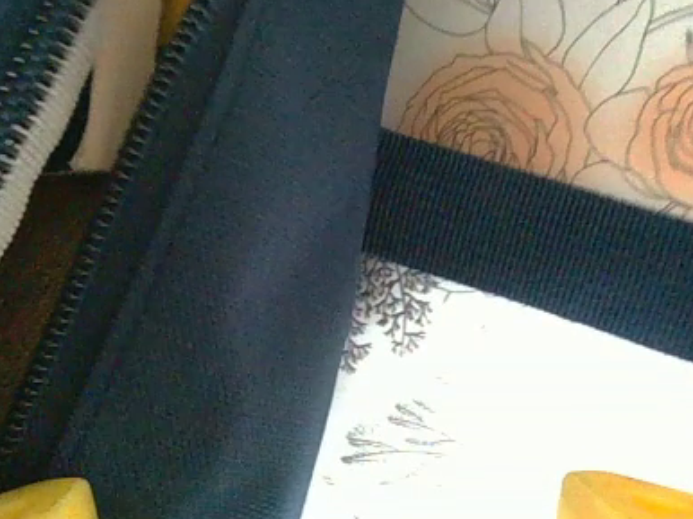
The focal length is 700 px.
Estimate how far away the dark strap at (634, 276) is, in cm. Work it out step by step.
True size ≈ 2.3 cm
Edge pixels: (616, 334), (655, 212)
Size in the image = sqrt((655 - 616)^2 + (334 - 212)^2) = 128 px
Depth = focal length * true size / size in the image = 700 * 2.3 / 128 = 12.6 cm
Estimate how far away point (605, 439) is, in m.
0.13
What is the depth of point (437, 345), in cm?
14.7
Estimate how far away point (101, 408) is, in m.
0.10
